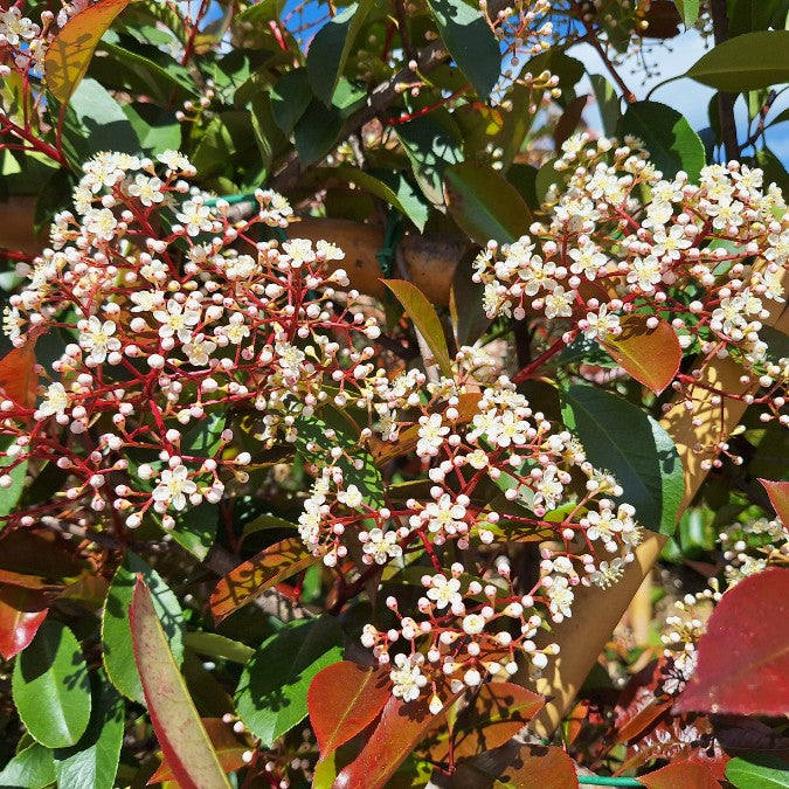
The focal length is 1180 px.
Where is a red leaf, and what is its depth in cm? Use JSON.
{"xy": [260, 575], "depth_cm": 33.1}
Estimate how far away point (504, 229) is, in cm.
37.1
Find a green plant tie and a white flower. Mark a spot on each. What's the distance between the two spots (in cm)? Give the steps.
Green plant tie: pixel (389, 242), depth ≈ 39.9 cm
White flower: pixel (407, 677), depth ≈ 30.1 cm
Difference across the image ≈ 12.4 cm
Depth difference = 39.9 - 30.1 = 9.8 cm
Straight-line distance = sqrt(difference across the image^2 + depth difference^2) = sqrt(12.4^2 + 9.8^2) = 15.8 cm
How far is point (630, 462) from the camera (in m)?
0.343
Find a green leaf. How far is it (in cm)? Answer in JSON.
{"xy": [629, 452], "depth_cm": 34.5}
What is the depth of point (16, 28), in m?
0.327
